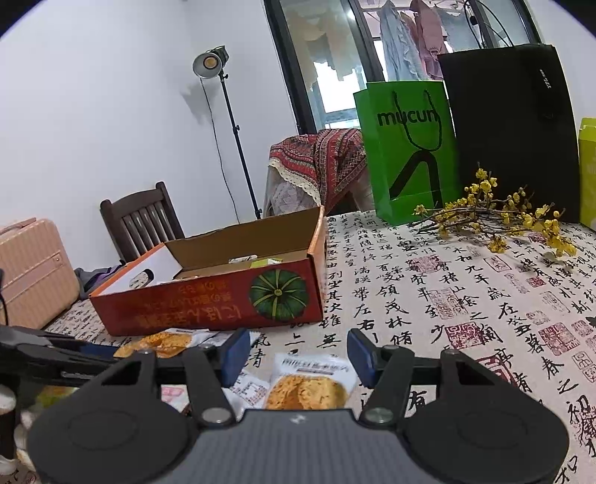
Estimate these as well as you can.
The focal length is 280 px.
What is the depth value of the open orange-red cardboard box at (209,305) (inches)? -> 11.3 in.
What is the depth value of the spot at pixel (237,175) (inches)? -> 68.6 in.
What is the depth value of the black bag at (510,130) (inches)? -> 13.2 in.
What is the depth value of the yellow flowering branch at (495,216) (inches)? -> 13.8 in.
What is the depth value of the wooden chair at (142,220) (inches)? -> 40.6 in.
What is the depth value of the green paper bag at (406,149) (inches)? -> 17.6 in.
